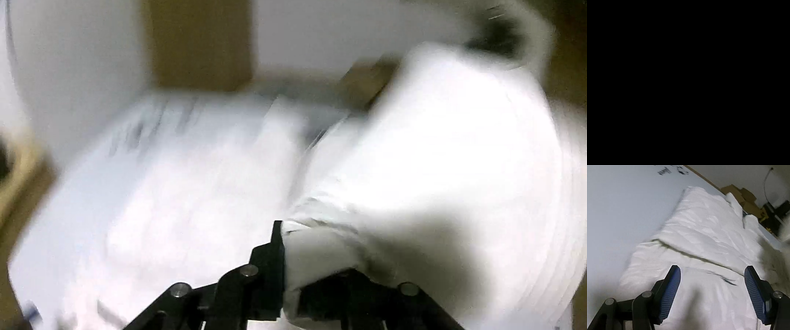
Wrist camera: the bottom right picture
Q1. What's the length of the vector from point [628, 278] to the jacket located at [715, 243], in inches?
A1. about 9.3 in

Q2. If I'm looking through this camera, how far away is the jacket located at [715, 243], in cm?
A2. about 35.4 cm

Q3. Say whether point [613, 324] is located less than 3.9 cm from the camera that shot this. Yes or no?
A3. no

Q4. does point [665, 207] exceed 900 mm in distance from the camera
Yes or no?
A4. no

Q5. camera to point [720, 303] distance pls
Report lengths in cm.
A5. about 23.5 cm

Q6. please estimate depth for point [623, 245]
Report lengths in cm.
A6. about 24.9 cm

